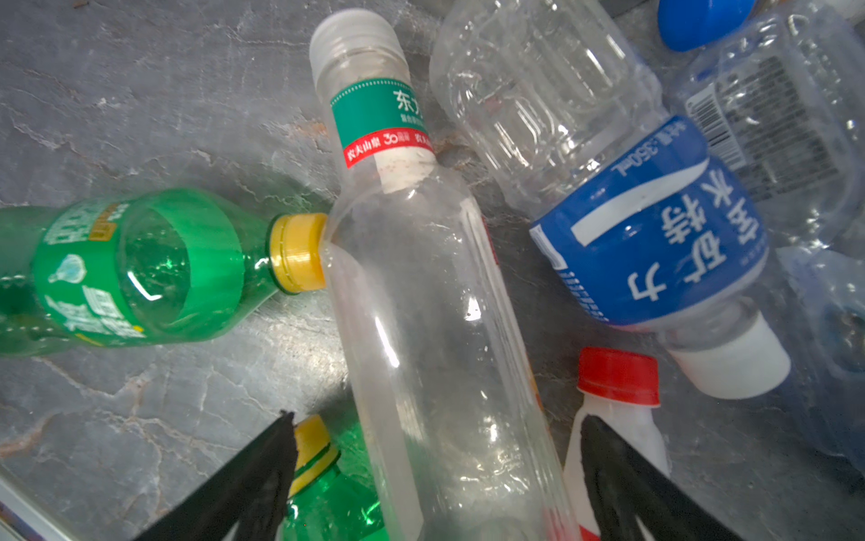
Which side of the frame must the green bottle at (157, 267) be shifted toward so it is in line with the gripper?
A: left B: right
B
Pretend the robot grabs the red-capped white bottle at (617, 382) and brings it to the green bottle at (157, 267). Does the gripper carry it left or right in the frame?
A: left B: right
A
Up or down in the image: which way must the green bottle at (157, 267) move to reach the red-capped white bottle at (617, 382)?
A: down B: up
A
